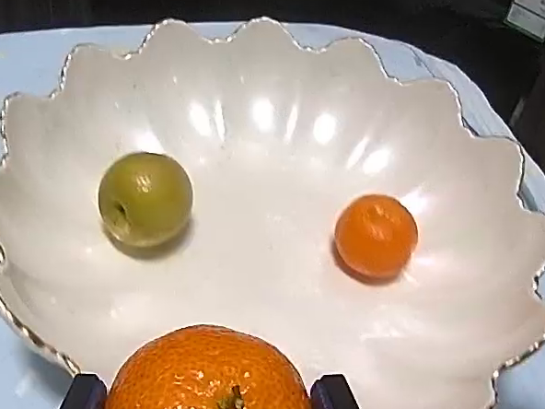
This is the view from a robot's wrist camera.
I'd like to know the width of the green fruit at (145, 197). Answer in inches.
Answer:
1.8 in
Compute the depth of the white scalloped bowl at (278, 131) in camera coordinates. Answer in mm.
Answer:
354 mm
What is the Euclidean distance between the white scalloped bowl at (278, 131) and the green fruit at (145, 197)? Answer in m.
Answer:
0.125 m
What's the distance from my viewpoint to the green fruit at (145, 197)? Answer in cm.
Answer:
26.7 cm
